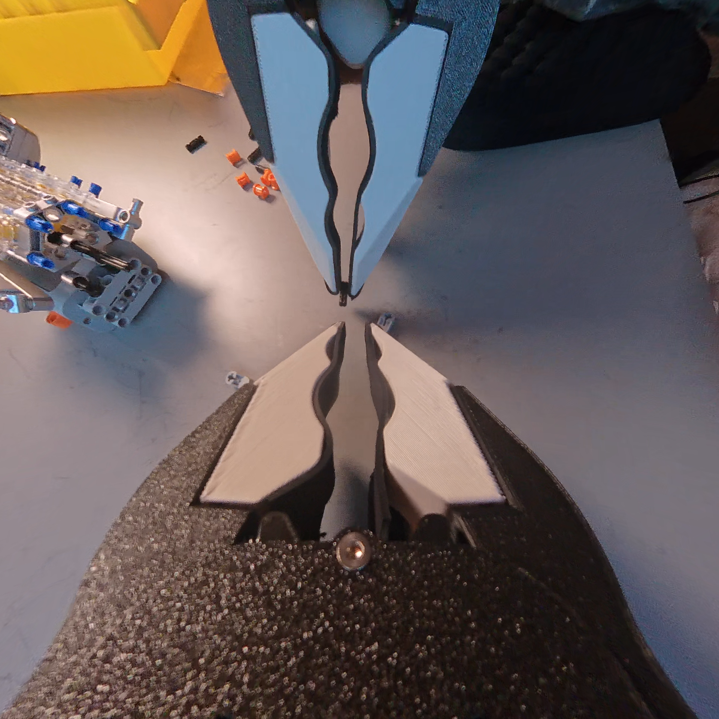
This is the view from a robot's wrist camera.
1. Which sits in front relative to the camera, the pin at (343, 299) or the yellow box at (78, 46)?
The pin.
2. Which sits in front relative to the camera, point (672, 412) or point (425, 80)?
Point (425, 80).
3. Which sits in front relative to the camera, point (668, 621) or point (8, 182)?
Point (668, 621).
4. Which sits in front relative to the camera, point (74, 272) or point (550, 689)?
Point (550, 689).
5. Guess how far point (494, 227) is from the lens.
18.4 centimetres.
